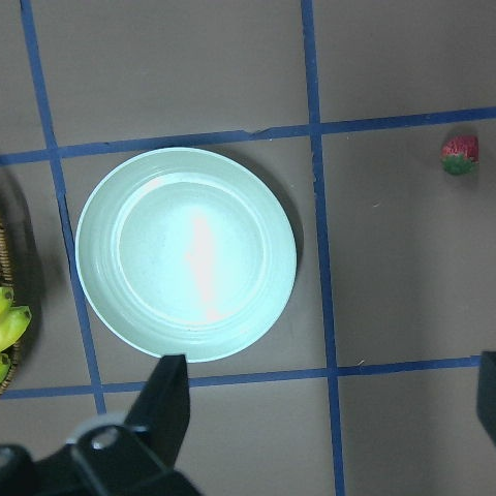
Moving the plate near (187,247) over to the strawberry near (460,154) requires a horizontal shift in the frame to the right.
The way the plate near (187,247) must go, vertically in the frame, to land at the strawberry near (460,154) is up.
